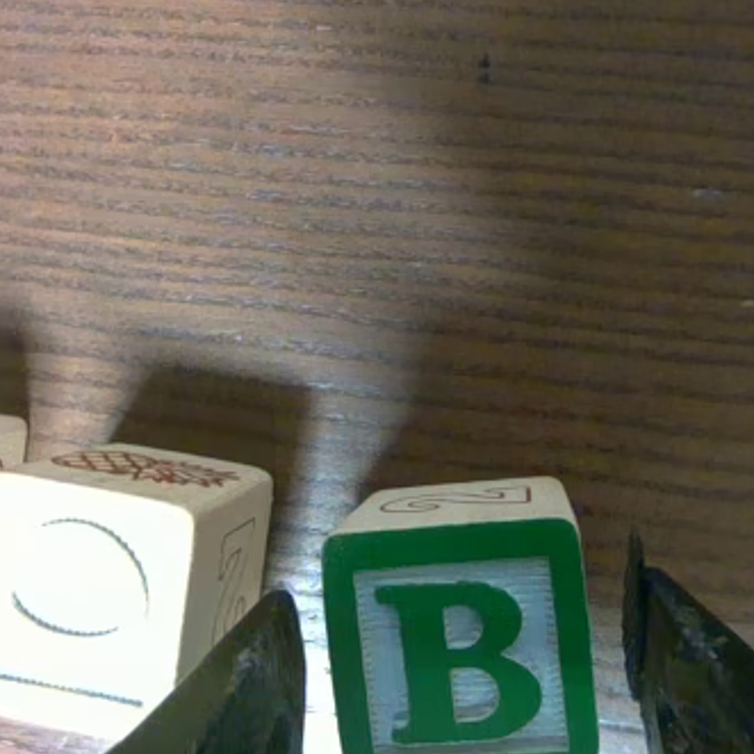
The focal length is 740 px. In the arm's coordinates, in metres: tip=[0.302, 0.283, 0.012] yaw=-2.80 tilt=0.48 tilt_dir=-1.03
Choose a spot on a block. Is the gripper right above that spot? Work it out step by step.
Block: at (449, 559)
Spot straight below the gripper: (444, 648)
Error right in the image: about 0.002 m
Error up in the image: about 0.014 m
Image right, in the arm's axes = (cos(yaw), sin(yaw)) = (cos(-2.80), sin(-2.80)) = (-0.942, -0.335)
Image up, in the arm's axes = (-sin(yaw), cos(yaw)) = (0.335, -0.942)
Move = error right * image right + error up * image up = 0.002 * (-0.942, -0.335) + 0.014 * (0.335, -0.942) = (0.003, -0.014) m
Goal = tip + move = (0.302, 0.283) + (0.003, -0.014) = (0.305, 0.269) m
Length of the move = sqrt(0.003^2 + (-0.014)^2) = 0.014 m
Lined up (within 0.02 m)? 0.014 < 0.02, so yes
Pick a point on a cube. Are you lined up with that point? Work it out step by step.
Cube: at (117, 531)
Spot straight below the gripper: (444, 648)
Error right in the image: about -0.039 m
Error up in the image: about 0.016 m
Image right, in the arm's axes = (cos(yaw), sin(yaw)) = (cos(-2.80), sin(-2.80)) = (-0.942, -0.335)
Image up, in the arm's axes = (-sin(yaw), cos(yaw)) = (0.335, -0.942)
Move = error right * image right + error up * image up = -0.039 * (-0.942, -0.335) + 0.016 * (0.335, -0.942) = (0.042, -0.002) m
Goal = tip + move = (0.302, 0.283) + (0.042, -0.002) = (0.344, 0.281) m
Length of the move = sqrt(0.042^2 + (-0.002)^2) = 0.042 m
Lined up (within 0.02 m)? 0.042 >= 0.02, so no
